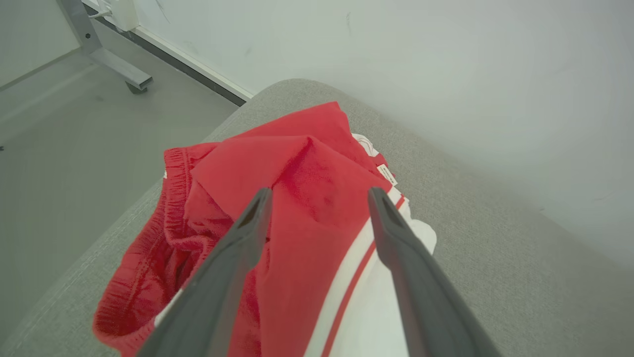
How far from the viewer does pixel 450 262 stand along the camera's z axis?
26.6 cm

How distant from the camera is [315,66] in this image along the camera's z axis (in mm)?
469

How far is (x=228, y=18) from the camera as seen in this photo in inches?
18.55

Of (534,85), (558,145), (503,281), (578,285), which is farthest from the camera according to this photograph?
(558,145)

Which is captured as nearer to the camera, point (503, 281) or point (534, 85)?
point (503, 281)

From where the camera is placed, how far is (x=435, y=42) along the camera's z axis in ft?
1.211

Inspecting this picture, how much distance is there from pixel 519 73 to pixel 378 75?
21.7 cm

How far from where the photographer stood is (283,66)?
0.495 m

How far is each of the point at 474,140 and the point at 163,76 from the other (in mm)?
859

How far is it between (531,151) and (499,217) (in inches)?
7.53

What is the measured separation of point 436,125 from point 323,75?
0.241 m

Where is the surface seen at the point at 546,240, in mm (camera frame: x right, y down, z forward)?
(347, 74, 349)

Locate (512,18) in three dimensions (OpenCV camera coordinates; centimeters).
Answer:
(27.2, -24.0, 31.5)

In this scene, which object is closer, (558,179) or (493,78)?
(493,78)

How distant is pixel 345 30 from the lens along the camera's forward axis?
405mm

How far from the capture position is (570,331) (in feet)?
0.874

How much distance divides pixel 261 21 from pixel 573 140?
0.594 metres

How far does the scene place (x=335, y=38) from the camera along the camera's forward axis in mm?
420

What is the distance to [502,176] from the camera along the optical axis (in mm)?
483

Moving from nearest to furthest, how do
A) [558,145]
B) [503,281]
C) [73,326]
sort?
[73,326], [503,281], [558,145]

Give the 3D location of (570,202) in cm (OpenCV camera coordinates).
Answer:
(51.3, 2.2, 46.2)

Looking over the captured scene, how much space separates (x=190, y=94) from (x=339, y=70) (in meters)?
0.496

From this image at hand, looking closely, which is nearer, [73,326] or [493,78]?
[73,326]
